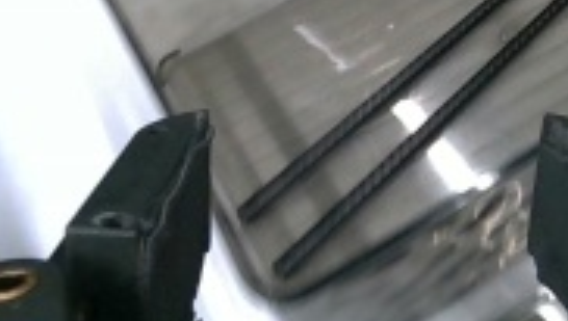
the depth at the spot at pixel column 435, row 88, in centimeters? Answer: Depth: 25.9 centimeters.
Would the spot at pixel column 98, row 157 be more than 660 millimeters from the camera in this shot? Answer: No.
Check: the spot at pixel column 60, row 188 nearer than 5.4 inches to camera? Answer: No.
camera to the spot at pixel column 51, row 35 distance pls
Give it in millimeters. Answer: It's 320 millimeters away.
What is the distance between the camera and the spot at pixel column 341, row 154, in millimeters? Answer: It's about 254 millimeters away.
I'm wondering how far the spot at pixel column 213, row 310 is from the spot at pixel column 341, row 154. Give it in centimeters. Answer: Around 7.2 centimeters.
